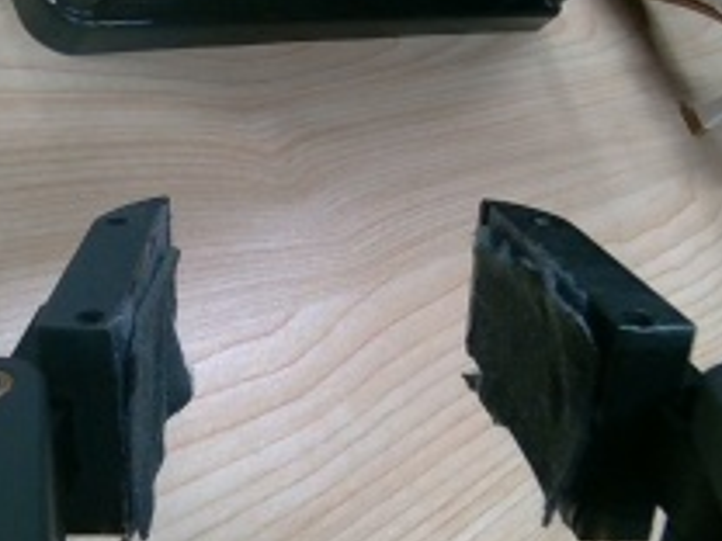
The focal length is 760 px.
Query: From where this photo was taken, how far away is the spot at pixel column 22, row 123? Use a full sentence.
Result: From where the picture was taken, the spot at pixel column 22, row 123 is about 17.5 cm away.
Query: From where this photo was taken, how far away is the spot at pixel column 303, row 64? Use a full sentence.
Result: From where the picture was taken, the spot at pixel column 303, row 64 is about 25.3 cm away.
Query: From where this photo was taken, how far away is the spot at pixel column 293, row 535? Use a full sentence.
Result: From where the picture was taken, the spot at pixel column 293, row 535 is about 18.6 cm away.
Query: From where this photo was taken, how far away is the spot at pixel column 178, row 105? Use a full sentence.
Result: From where the picture was taken, the spot at pixel column 178, row 105 is about 21.0 cm away.
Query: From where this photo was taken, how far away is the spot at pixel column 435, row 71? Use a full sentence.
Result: From where the picture was taken, the spot at pixel column 435, row 71 is about 30.3 cm away.
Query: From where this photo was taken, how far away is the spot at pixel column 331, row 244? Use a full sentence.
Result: From where the picture was taken, the spot at pixel column 331, row 244 is about 23.1 cm away.
